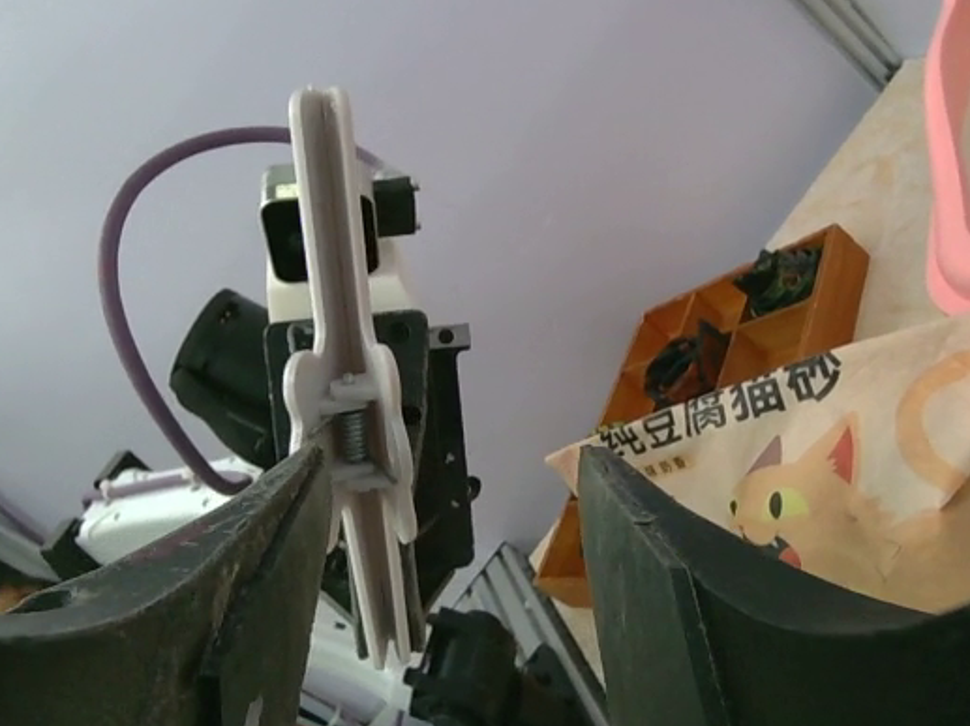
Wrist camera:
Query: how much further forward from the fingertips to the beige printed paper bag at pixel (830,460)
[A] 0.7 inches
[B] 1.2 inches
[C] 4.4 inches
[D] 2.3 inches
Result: [C]
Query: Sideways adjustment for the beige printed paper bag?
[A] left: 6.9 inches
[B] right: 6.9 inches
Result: [B]
